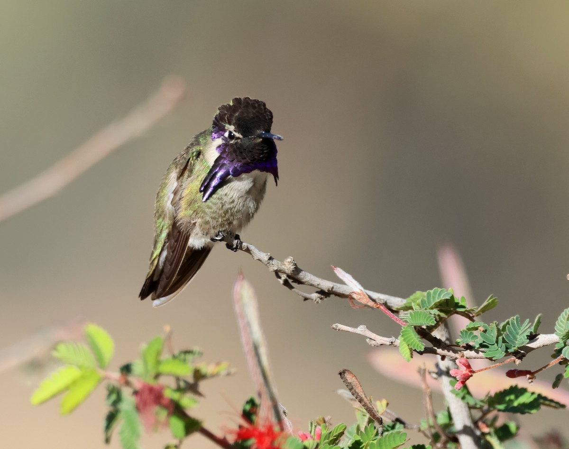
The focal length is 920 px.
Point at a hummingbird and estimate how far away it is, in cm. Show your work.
Pixel: (210, 194)
Edge pixels: (144, 298), (263, 102)
Size in pixels = √((263 − 144)² + (298 − 102)²) = 229 px
Physical size ≈ 8.1 cm
Distance = focal length × physical size ÷ size in pixels = 920 × 8.1 ÷ 229 = 32.5 cm
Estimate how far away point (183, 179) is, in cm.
32.8
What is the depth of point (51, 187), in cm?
22.7
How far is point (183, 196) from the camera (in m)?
0.331
